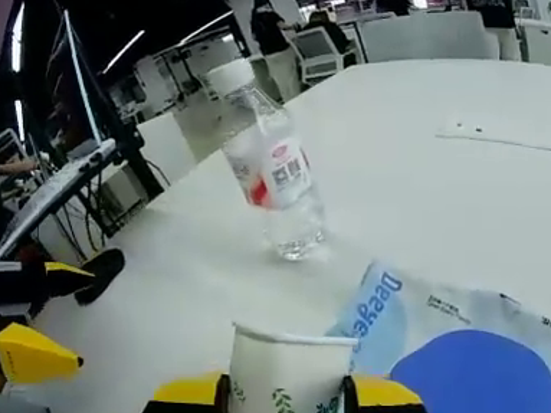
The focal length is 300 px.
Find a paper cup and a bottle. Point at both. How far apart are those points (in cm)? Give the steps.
Paper cup: pixel (287, 376), depth ≈ 10.0 cm
Bottle: pixel (261, 144), depth ≈ 20.9 cm
Gap in the image plane ≈ 12.0 cm
Depth gap = 20.9 - 10.0 = 10.9 cm
Distance = √(gap in the image plane² + depth gap²) = √(12.0² + 10.9²) = 16.2 cm
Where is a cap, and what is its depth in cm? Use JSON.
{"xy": [226, 79], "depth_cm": 18.9}
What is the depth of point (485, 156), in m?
0.295
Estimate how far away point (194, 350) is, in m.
0.239
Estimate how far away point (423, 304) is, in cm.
18.4
